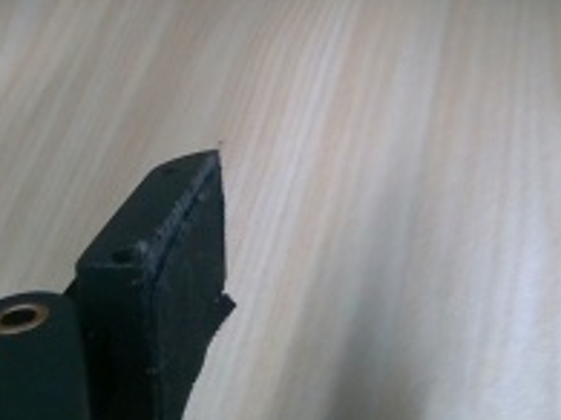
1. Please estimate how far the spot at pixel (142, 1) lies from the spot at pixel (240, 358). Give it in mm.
112 mm.
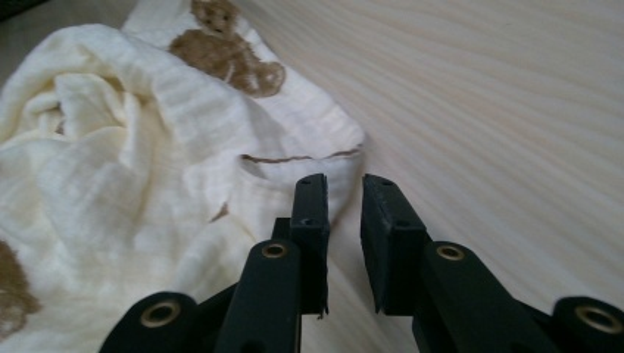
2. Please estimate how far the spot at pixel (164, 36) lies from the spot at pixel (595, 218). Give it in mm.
251 mm.
